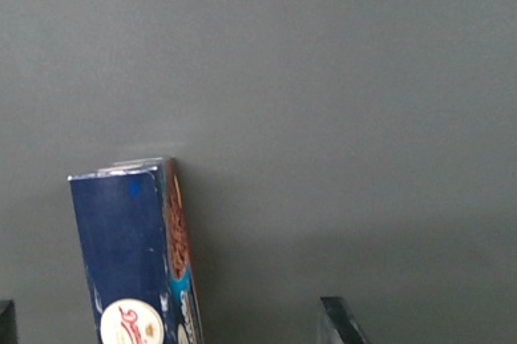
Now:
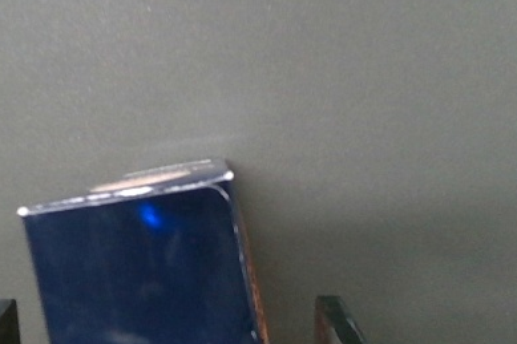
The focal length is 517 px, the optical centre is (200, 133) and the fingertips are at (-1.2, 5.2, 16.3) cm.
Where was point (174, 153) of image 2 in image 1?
[143, 151]
